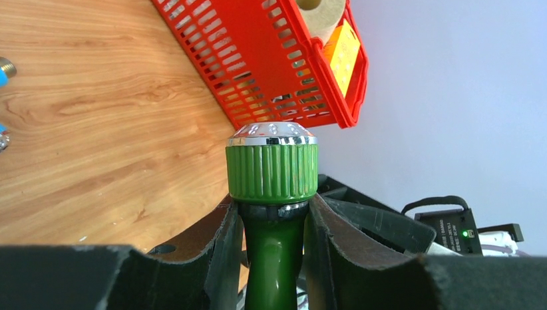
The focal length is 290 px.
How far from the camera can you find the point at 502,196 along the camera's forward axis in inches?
26.22

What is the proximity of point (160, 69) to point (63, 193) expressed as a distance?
0.243 metres

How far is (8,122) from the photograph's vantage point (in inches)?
11.54

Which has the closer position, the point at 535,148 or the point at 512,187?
the point at 535,148

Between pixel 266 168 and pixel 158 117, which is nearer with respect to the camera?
pixel 266 168

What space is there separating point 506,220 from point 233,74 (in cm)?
71.7

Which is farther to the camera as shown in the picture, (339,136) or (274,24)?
(339,136)

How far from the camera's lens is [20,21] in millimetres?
323

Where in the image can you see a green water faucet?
[273, 172]

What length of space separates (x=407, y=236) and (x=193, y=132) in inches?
15.40

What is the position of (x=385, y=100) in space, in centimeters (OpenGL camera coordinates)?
(28.6, 14.0, -73.0)

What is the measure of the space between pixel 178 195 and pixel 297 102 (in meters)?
0.247

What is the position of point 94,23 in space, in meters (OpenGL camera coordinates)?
(-0.246, 0.180, -0.394)

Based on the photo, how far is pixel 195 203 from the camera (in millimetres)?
470

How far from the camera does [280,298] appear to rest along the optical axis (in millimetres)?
104

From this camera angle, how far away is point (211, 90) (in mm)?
556

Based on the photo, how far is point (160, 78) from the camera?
0.469m

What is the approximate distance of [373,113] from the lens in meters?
0.753
